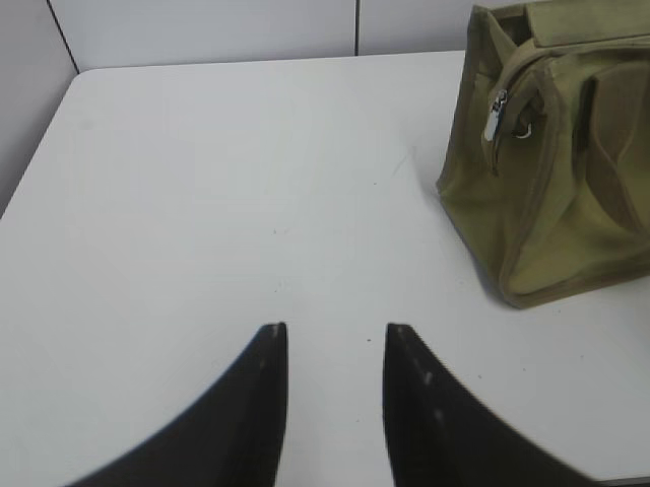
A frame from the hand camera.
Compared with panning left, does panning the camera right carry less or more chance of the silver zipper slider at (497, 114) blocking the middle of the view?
more
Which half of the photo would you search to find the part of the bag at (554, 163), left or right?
right
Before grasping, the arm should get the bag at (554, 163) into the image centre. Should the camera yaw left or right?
right
